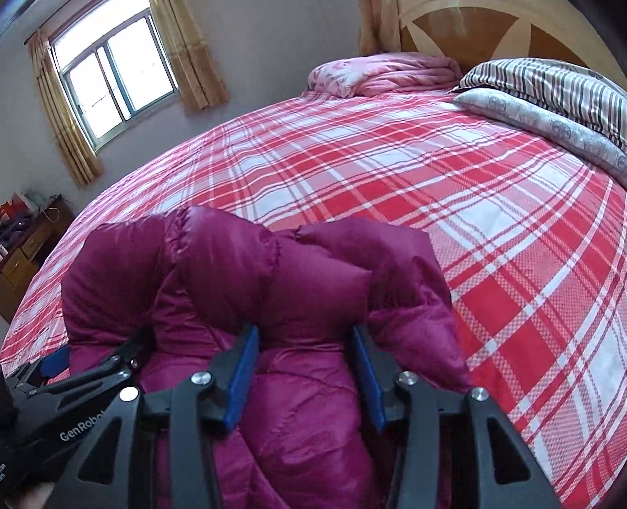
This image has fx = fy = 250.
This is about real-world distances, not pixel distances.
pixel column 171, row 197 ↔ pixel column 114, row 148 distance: 200.3 cm
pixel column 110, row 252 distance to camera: 11.9 cm
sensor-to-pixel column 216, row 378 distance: 7.7 cm
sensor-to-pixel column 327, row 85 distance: 79.1 cm
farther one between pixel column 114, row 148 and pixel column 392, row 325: pixel column 114, row 148
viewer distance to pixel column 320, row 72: 81.9 cm
